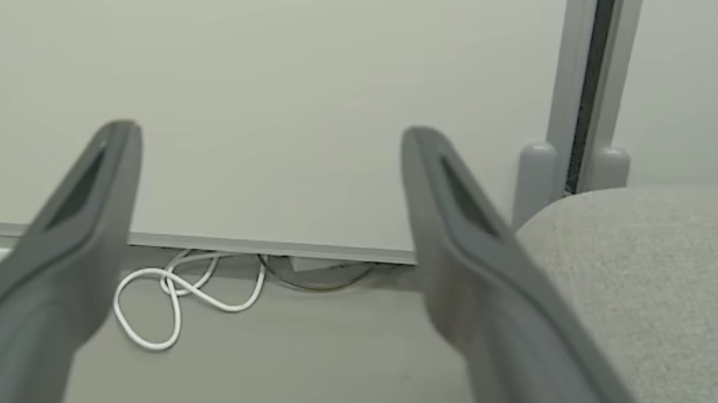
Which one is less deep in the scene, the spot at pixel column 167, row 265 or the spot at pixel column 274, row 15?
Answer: the spot at pixel column 274, row 15
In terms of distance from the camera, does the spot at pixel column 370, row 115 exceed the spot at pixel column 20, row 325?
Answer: yes
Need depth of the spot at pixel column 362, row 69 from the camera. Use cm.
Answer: approximately 74.9 centimetres
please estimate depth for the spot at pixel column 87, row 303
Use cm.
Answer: approximately 8.4 centimetres
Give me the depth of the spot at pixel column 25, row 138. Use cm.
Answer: approximately 81.6 centimetres
